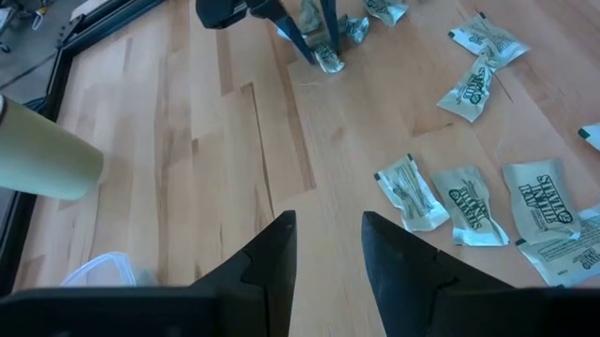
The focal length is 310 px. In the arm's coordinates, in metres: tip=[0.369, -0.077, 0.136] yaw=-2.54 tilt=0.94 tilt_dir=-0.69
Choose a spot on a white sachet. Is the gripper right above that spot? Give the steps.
White sachet: at (400, 182)
Going straight down, the gripper lands at: (383, 285)
Gap right in the image ≈ 0.025 m
Gap up in the image ≈ 0.073 m
Image right, in the arm's axes = (cos(yaw), sin(yaw)) = (cos(-2.54), sin(-2.54)) = (-0.824, -0.566)
Image up, in the arm's axes = (-sin(yaw), cos(yaw)) = (0.566, -0.824)
Move = gap right * image right + gap up * image up = 0.025 * (-0.824, -0.566) + 0.073 * (0.566, -0.824) = (0.021, -0.074) m
Goal = tip + move = (0.369, -0.077) + (0.021, -0.074) = (0.390, -0.151) m
Distance to move = sqrt(0.021^2 + (-0.074)^2) = 0.077 m
Lined up (within 0.02 m)? 0.077 >= 0.02, so no
